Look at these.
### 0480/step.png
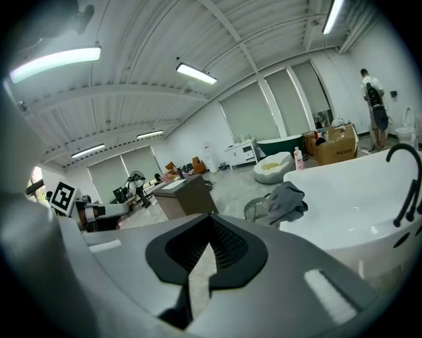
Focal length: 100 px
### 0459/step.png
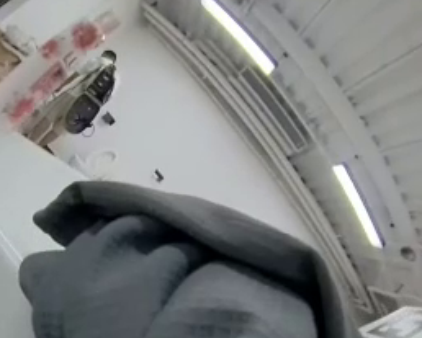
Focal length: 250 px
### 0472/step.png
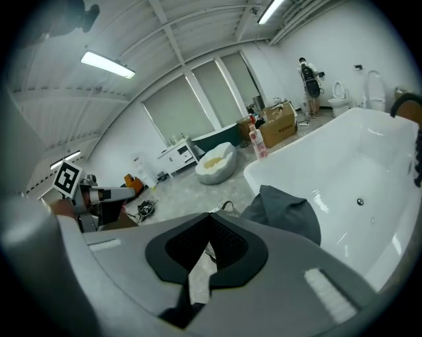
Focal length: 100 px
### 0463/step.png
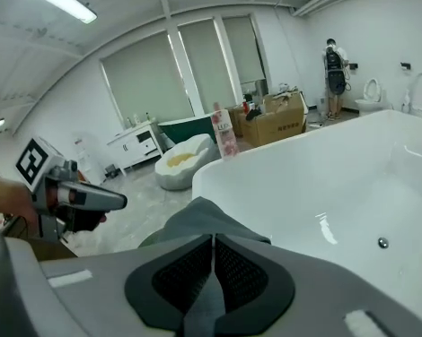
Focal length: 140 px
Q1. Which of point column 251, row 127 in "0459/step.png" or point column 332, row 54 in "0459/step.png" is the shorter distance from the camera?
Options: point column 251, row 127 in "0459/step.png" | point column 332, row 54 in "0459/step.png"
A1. point column 332, row 54 in "0459/step.png"

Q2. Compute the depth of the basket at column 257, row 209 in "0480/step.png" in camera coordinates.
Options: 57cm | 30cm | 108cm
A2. 108cm

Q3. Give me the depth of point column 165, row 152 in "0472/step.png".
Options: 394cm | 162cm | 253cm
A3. 253cm

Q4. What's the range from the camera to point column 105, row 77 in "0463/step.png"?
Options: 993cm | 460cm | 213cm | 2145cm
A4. 213cm

